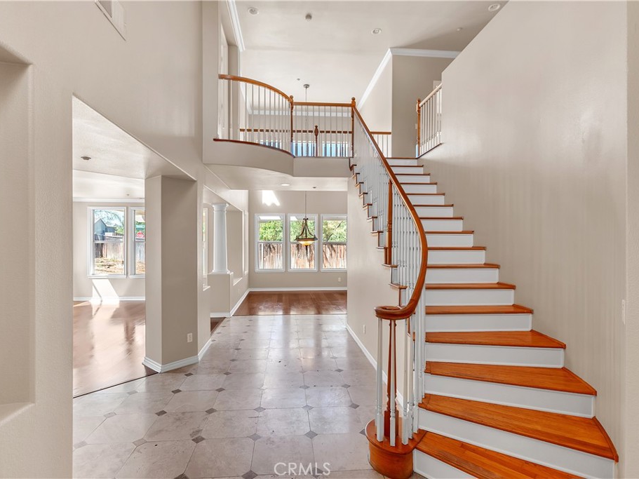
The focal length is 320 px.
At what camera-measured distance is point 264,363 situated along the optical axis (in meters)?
4.21

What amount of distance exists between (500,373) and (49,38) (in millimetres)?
3616

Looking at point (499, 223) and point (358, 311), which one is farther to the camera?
point (358, 311)

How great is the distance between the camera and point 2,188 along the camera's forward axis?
4.39 feet

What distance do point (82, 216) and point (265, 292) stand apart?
5420 mm

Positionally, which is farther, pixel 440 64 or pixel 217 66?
pixel 440 64

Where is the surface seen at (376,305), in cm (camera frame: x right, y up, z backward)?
(71, -83, -402)

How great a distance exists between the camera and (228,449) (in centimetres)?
249

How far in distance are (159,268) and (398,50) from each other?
6.80 meters

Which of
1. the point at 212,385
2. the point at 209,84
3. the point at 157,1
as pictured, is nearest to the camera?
the point at 157,1

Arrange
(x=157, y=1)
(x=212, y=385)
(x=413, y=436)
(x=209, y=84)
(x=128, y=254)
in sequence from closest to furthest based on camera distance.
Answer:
(x=413, y=436) < (x=157, y=1) < (x=212, y=385) < (x=209, y=84) < (x=128, y=254)

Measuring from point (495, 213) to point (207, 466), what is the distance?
374 centimetres

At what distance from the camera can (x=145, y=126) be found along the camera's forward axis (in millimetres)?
2592

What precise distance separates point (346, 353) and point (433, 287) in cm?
191

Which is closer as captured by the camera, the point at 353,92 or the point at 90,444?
the point at 90,444

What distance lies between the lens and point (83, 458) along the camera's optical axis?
2378mm

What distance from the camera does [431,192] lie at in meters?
5.15

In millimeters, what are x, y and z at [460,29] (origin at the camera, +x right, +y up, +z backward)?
(2848, 4256, -6549)

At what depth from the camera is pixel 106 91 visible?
201 cm

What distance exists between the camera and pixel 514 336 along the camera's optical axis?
296 centimetres

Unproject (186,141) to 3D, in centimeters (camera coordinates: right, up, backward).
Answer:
(-156, 115, -367)

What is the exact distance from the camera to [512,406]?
2.46 m

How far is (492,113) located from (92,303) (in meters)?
9.71
